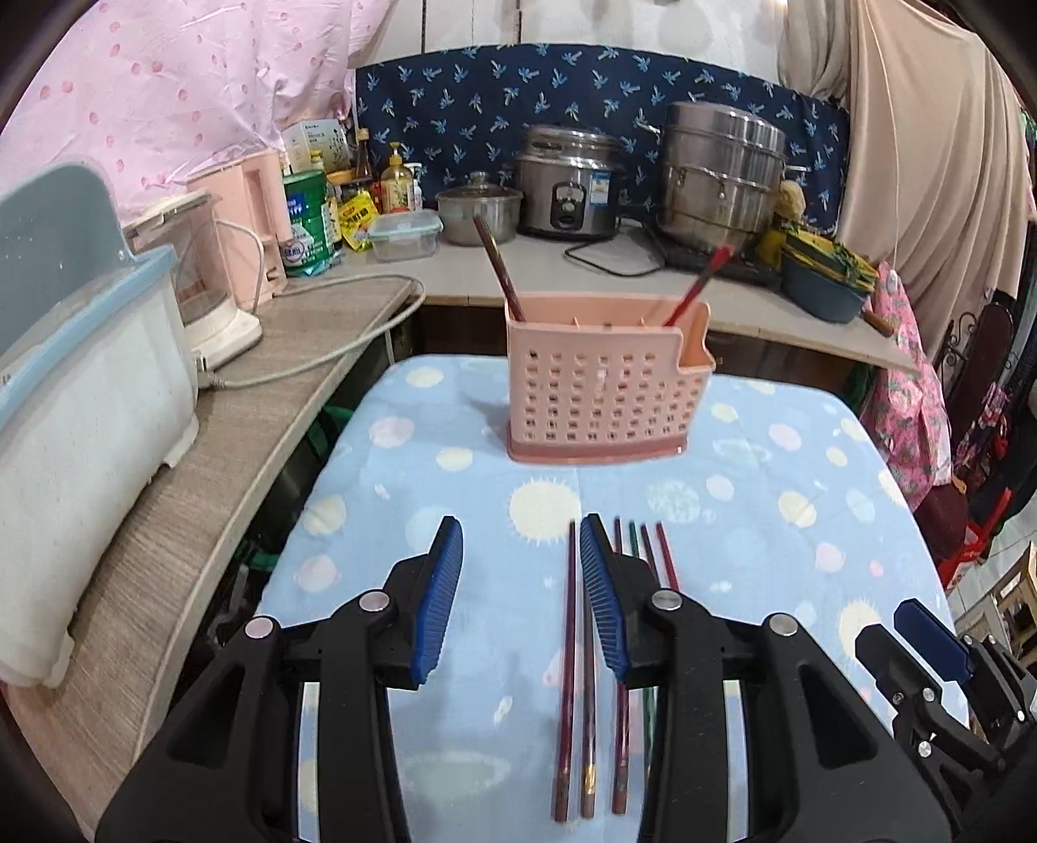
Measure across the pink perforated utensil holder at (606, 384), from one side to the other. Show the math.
Real size ~ 15.7 cm
Edge pixels: (610, 296), (610, 462)
Size in the image = 462 - 296 = 166 px
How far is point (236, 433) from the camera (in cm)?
30.4
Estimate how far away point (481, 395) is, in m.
0.455
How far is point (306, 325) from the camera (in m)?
0.458
